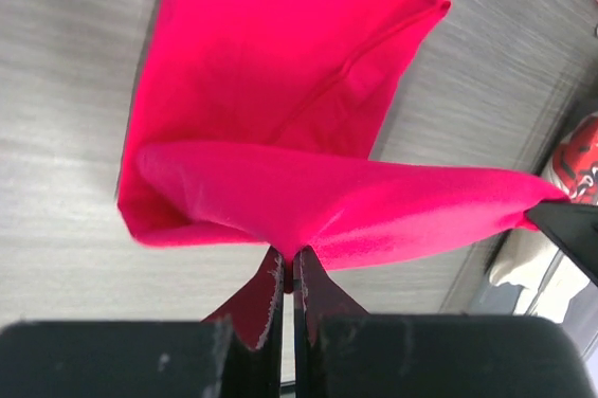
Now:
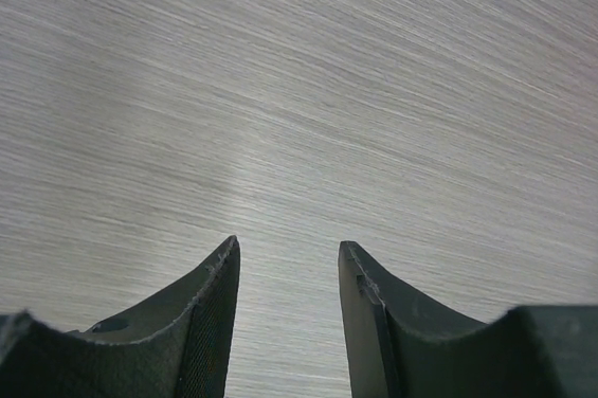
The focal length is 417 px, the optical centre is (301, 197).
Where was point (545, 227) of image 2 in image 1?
hidden
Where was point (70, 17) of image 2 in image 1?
out of view
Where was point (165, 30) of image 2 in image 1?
out of view
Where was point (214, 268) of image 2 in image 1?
on the gripper
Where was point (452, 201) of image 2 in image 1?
hidden
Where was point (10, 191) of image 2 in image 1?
out of view
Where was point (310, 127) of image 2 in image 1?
[7, 148]
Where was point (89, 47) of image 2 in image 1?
out of view
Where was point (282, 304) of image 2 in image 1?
hidden
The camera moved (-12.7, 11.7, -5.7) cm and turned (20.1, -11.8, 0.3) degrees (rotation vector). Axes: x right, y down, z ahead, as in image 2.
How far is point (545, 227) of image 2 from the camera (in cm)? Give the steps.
Match in image 1: hidden, so can't triangulate
Depth by eye ≈ 40.6 cm
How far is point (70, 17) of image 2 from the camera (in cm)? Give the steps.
Match in image 1: out of view, so can't triangulate
Depth by eye ≈ 26.6 cm
